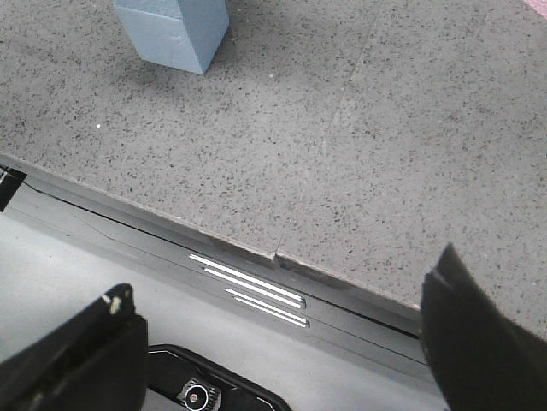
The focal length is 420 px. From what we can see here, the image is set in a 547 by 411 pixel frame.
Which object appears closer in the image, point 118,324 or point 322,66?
point 118,324

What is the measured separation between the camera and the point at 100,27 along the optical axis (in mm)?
388

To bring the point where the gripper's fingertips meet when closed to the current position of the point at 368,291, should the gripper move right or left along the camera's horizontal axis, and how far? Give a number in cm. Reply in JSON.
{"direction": "right", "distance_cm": 6.1}

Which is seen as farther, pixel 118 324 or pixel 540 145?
pixel 540 145

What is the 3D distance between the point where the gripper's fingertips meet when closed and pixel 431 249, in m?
0.194

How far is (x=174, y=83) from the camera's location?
13.99 inches

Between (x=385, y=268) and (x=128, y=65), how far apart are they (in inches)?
10.65

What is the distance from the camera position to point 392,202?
0.970ft

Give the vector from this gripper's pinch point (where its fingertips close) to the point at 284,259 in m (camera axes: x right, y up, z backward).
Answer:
(0.006, -0.013, -0.175)

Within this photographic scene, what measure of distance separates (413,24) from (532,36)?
9.3 cm

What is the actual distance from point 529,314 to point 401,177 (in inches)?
4.54

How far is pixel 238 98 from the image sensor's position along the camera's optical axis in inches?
13.52

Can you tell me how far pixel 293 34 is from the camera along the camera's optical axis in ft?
1.193

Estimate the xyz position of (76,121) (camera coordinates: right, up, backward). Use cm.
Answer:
(-16.0, 6.1, -35.0)

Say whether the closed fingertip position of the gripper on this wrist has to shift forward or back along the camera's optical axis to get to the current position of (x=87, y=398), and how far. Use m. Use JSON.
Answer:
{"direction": "back", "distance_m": 0.030}

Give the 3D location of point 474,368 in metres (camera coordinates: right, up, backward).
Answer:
(0.042, -0.036, -0.087)

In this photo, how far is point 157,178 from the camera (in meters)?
0.322

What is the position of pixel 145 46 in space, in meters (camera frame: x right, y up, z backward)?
(-0.103, 0.122, -0.348)

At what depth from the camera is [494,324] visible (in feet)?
0.279

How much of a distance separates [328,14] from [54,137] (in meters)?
0.253

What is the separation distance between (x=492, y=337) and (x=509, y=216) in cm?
23.4

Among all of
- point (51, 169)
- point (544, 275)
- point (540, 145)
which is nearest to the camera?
point (544, 275)

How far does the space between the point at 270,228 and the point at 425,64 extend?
0.597 feet

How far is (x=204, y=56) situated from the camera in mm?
346

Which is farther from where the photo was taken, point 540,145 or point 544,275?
point 540,145

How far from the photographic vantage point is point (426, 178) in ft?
0.985

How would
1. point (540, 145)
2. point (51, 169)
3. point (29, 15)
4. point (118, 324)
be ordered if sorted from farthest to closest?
point (29, 15) > point (51, 169) > point (540, 145) > point (118, 324)
